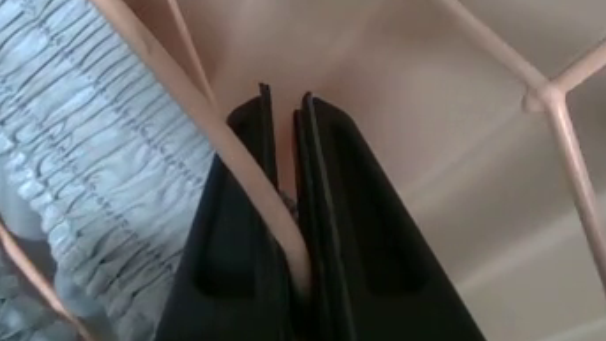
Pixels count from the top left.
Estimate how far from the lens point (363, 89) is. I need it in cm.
54.4
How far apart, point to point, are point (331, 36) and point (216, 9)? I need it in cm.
10.1
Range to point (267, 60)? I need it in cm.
52.3
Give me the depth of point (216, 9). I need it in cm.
47.4
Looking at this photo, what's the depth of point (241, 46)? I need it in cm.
50.8
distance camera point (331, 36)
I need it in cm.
49.2
